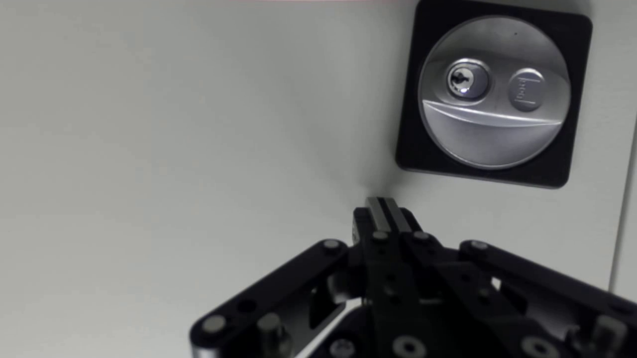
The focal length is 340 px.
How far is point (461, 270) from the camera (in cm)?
10.0
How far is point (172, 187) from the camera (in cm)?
18.5
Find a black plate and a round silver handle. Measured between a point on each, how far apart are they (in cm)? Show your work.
Black plate: pixel (552, 166), depth ≈ 17.5 cm
Round silver handle: pixel (492, 95), depth ≈ 16.4 cm
Difference across the image ≈ 5.0 cm
Depth difference = 17.5 - 16.4 = 1.1 cm
Distance = √(difference across the image² + depth difference²) = √(5.0² + 1.1²) = 5.1 cm
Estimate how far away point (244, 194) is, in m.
0.18
